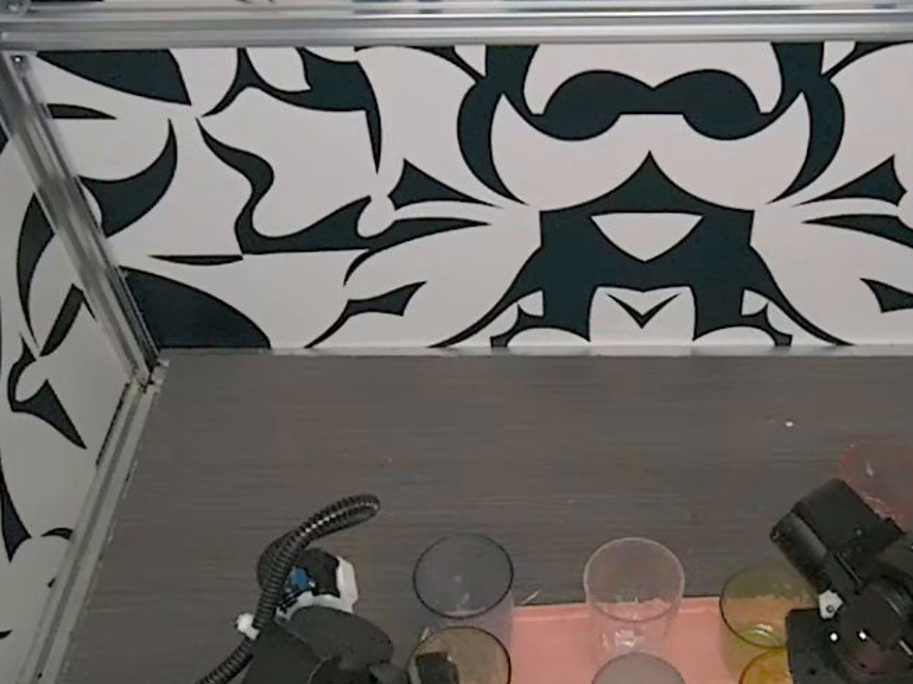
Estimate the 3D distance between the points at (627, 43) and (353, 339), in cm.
49.9
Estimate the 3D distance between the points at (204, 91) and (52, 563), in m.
0.513
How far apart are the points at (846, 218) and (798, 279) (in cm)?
9.4
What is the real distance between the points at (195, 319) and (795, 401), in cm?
72.1
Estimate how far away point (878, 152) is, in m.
1.095
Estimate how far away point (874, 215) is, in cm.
115.8
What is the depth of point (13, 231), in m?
1.047
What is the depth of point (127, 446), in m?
1.211
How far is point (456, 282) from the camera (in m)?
1.213
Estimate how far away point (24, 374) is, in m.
1.055
